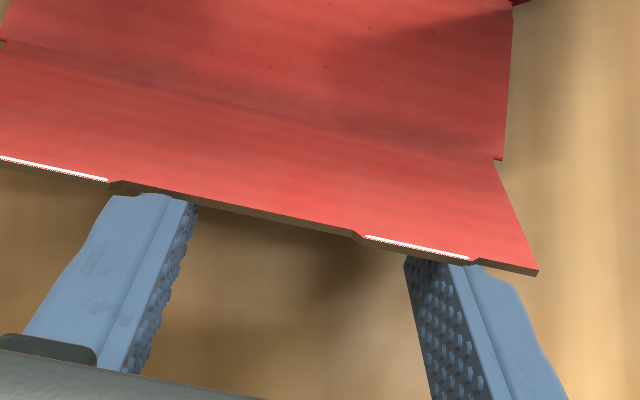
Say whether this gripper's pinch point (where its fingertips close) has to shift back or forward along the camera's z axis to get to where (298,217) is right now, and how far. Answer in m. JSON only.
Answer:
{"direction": "back", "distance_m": 0.028}

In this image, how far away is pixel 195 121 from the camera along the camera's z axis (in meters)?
0.149

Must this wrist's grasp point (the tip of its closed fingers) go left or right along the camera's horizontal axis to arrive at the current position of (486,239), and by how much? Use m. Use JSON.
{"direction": "right", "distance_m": 0.040}

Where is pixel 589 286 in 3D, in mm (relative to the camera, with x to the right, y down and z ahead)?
(85, 27, 191)

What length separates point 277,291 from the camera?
176mm

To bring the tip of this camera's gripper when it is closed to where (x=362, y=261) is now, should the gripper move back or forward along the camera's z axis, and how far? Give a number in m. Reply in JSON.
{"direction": "forward", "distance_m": 0.028}

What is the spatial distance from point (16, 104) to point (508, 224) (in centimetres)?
11.7

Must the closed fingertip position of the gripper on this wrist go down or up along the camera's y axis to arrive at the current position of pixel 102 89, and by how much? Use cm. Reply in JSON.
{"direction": "up", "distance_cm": 3.1}

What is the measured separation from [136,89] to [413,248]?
0.273 feet

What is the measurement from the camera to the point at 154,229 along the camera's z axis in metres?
0.109

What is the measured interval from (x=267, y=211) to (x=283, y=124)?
1.62 inches

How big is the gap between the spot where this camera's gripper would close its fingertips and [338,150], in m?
0.018

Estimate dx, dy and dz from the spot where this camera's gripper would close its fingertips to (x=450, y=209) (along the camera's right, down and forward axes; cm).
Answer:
(3.4, -0.1, -0.8)

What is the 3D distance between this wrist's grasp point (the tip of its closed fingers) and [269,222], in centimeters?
2.8

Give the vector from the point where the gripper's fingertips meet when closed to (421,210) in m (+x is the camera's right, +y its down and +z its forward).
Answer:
(0.026, -0.001, -0.013)

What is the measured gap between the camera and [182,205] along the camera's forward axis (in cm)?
12.0

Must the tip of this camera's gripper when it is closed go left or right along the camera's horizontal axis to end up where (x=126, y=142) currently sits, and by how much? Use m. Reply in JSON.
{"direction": "left", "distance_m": 0.040}

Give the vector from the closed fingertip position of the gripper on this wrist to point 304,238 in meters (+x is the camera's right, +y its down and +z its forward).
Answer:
(-0.002, 0.008, 0.026)

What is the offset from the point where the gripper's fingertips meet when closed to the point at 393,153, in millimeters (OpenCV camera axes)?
(22, -16, 11)

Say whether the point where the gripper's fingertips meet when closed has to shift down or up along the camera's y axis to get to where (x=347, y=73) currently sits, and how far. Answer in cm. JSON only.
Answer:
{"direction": "up", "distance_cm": 4.0}
